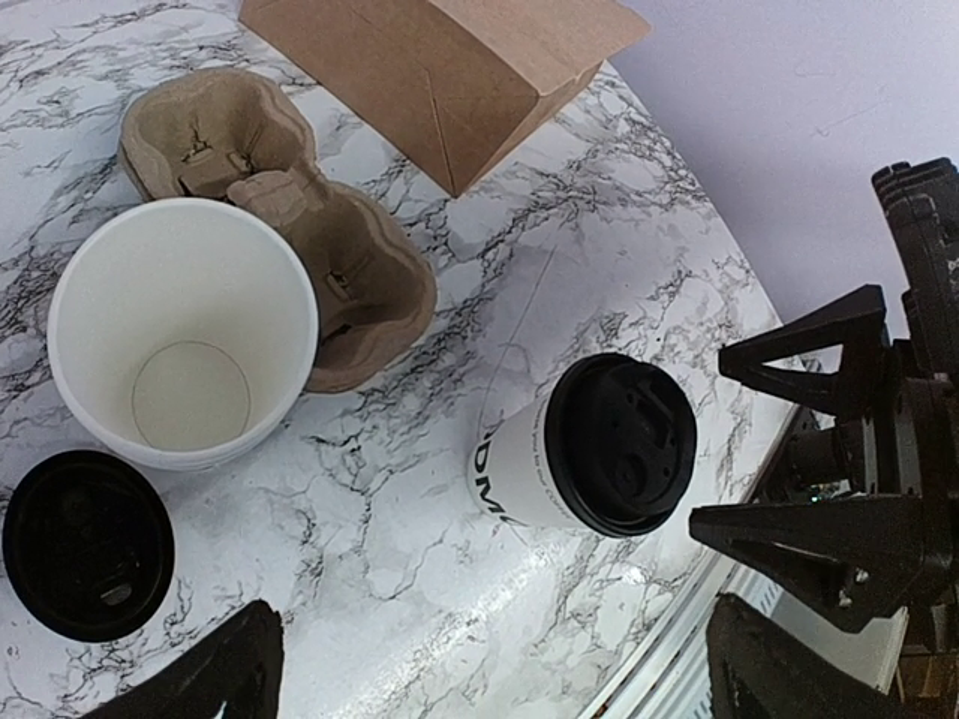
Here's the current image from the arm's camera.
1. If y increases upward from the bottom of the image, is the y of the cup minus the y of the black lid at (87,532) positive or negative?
Positive
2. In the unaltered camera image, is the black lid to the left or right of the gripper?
Left
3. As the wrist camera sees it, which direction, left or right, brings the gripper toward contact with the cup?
Left
